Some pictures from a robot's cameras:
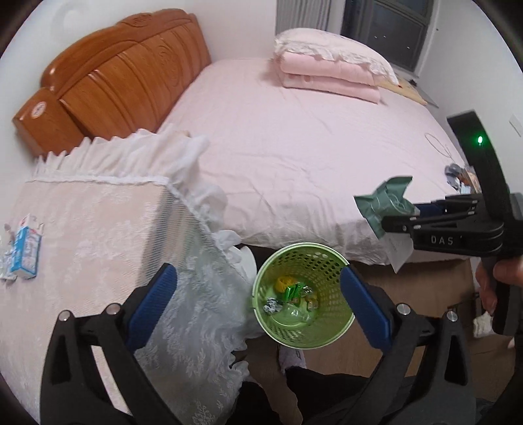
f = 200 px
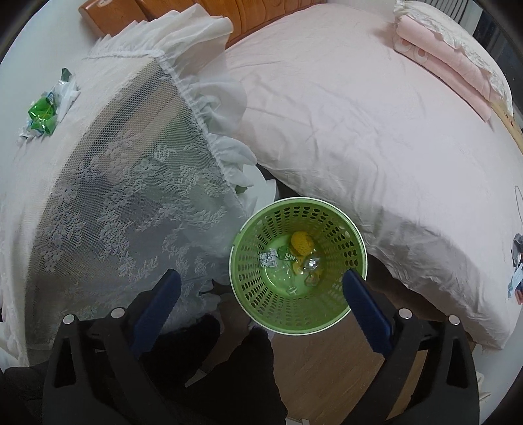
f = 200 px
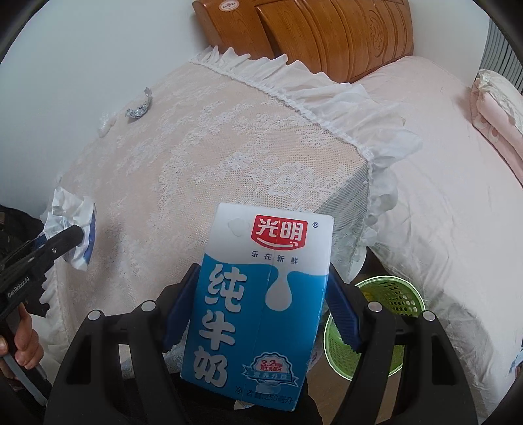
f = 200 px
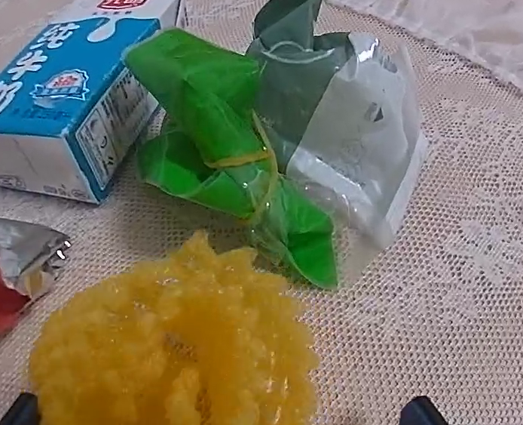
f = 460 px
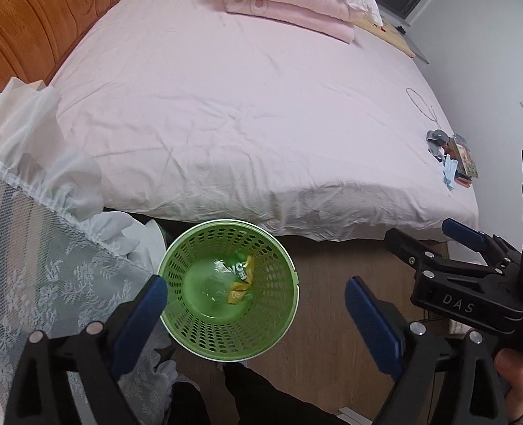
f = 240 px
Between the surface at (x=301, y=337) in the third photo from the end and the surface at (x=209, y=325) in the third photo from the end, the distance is 0.043 m.
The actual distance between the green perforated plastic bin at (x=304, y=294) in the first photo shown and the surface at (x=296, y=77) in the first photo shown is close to 1.107 m.
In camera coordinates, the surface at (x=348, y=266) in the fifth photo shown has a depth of 1.084 m.
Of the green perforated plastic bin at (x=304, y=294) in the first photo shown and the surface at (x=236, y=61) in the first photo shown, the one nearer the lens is the green perforated plastic bin at (x=304, y=294) in the first photo shown.
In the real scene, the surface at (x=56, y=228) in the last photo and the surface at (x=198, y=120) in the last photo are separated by 0.430 m, point to point.
